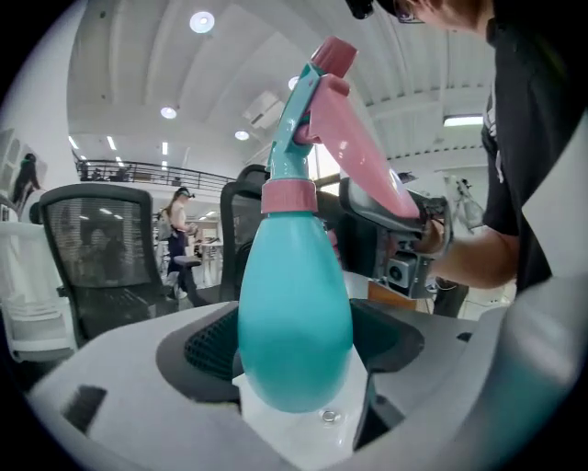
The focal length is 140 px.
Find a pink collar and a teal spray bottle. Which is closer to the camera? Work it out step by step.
Pink collar: pixel (288, 195), depth ≈ 9.4 cm
Teal spray bottle: pixel (294, 322), depth ≈ 7.3 cm
Compare the depths: 7.3 < 9.4
Closer: teal spray bottle
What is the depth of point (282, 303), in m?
0.077
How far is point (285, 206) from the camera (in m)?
0.094
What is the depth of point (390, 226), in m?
0.094
